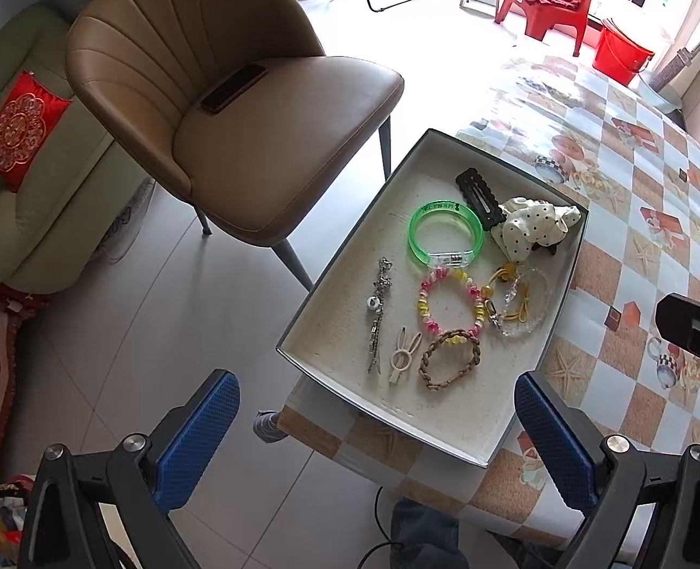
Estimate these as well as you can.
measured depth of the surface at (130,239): 1.096 meters.
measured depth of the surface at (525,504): 0.239 meters.
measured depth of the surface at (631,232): 0.319 meters.
